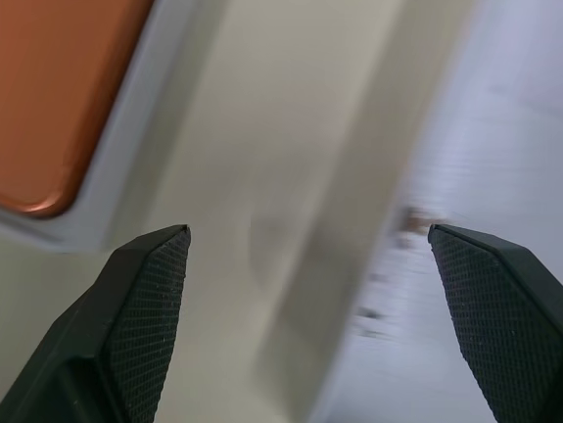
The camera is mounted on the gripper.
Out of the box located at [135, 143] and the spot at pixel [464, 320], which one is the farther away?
The box located at [135, 143].
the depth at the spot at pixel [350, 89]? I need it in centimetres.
13.7 cm.
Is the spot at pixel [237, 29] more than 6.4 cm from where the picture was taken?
Yes.
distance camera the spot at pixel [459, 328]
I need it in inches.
3.5 in.
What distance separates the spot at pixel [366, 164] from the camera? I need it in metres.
0.133 m.
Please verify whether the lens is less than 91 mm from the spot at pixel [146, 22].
No.
